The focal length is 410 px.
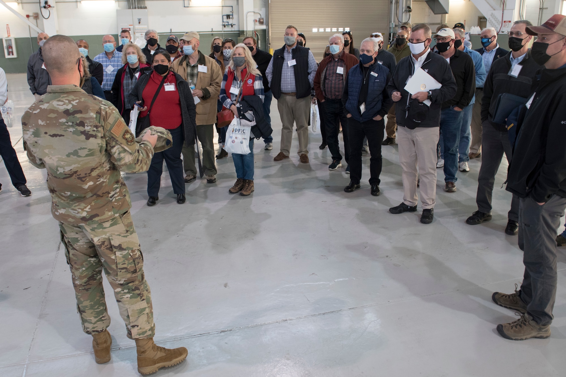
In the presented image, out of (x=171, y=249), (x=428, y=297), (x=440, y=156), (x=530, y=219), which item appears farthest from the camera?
(x=440, y=156)

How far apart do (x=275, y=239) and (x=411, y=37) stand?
214 cm

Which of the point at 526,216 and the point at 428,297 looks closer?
the point at 526,216

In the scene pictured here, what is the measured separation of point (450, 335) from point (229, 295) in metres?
1.39

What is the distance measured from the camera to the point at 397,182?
4.91 m

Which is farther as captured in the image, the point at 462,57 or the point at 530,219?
the point at 462,57

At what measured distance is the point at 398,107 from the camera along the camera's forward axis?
149 inches

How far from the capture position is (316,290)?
2.82 metres

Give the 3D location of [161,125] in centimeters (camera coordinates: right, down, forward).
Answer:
(-124, -65, 419)

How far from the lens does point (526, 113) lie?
2352 millimetres

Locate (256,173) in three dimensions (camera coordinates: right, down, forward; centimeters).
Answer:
(-35, -20, 541)

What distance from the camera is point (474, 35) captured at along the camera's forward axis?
39.5ft

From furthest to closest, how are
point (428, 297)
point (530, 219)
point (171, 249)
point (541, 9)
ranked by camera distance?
point (541, 9) → point (171, 249) → point (428, 297) → point (530, 219)

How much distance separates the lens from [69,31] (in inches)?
624

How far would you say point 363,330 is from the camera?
7.89 feet

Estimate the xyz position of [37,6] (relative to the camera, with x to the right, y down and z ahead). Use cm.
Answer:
(-948, -705, 1586)

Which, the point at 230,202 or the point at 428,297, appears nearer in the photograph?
the point at 428,297

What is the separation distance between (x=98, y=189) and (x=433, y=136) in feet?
9.50

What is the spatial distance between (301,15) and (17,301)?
14456 millimetres

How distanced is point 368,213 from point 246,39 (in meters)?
3.51

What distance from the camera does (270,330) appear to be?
243 centimetres

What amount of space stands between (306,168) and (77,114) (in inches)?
156

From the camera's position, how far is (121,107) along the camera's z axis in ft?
17.0
